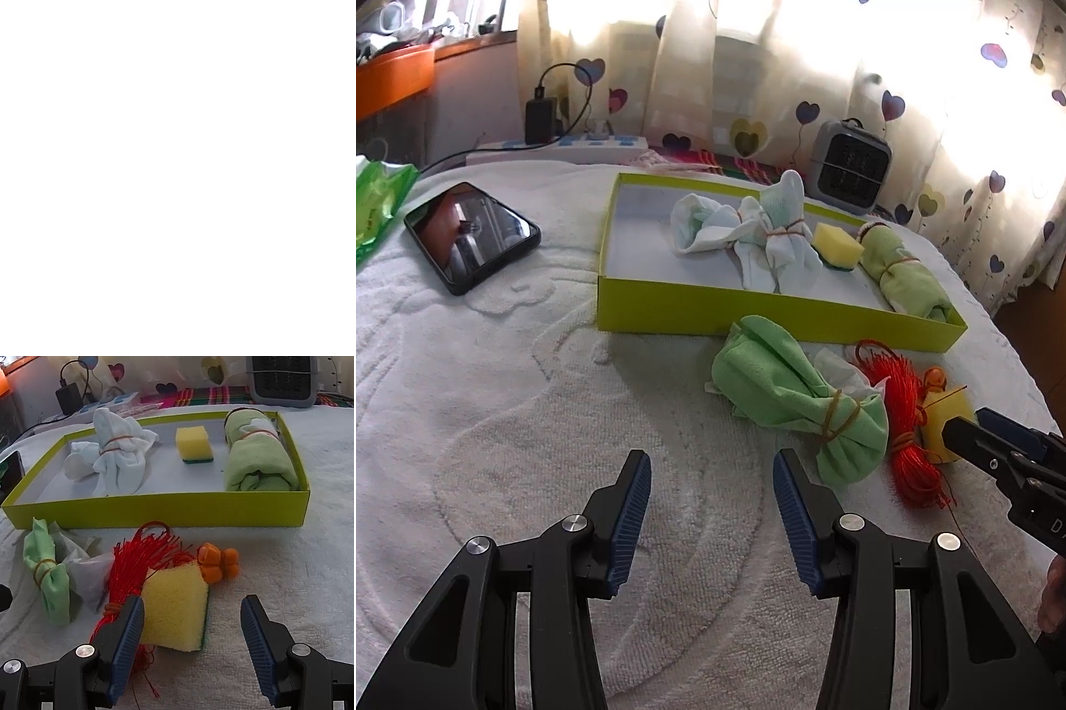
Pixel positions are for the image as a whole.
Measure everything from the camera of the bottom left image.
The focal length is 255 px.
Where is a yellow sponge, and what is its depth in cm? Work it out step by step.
Location: (193, 444)
Endpoints: (176, 446), (209, 443)
Size in pixels = sqrt((209 - 176)^2 + (446 - 443)^2) = 33 px
True size ≈ 3.1 cm
Depth = focal length * true size / size in pixels = 255 * 3.1 / 33 = 24.0 cm
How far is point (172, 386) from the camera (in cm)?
49.9
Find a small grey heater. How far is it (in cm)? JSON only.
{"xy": [281, 369], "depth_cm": 32.2}
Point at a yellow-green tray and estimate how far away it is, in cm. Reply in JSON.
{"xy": [150, 510], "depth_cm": 18.2}
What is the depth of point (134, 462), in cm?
21.5
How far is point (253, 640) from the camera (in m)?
0.091
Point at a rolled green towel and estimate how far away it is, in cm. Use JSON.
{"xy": [256, 458], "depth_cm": 16.7}
